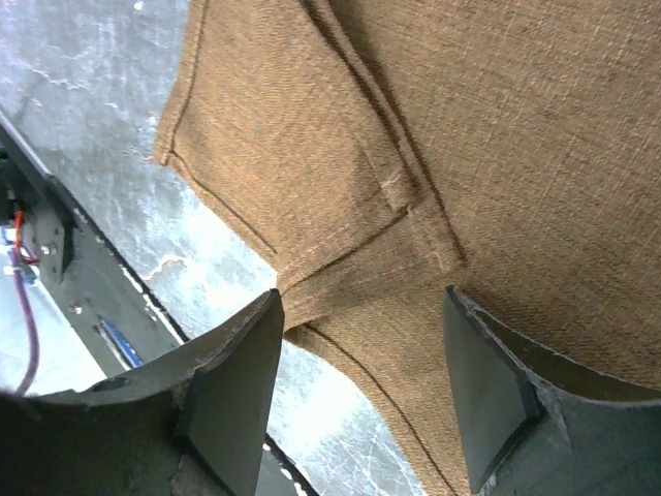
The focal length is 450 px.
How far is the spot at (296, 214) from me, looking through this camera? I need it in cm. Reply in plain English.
The depth of the spot at (296, 214) is 19.2 cm.

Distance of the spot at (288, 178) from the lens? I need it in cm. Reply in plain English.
The spot at (288, 178) appears at a camera distance of 19.4 cm.

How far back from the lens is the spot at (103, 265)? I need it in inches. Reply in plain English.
The camera is separated from the spot at (103, 265) by 13.5 in.

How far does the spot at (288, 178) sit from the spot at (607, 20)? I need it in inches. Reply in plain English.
As the crow flies, the spot at (607, 20) to the spot at (288, 178) is 5.0 in.

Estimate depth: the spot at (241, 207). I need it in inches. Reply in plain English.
The z-distance from the camera to the spot at (241, 207) is 8.8 in.

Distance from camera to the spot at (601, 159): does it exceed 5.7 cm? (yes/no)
Yes

